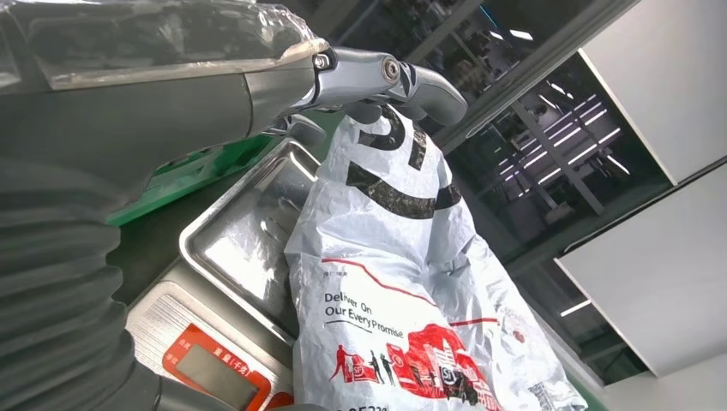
Say the depth of the surface at [372, 143].
=> About 34.5 centimeters.
Say the depth of the surface at [454, 255].
=> About 41.4 centimeters.
How far is the surface at [372, 143] to the surface at [454, 255]?
=> About 16.3 centimeters.
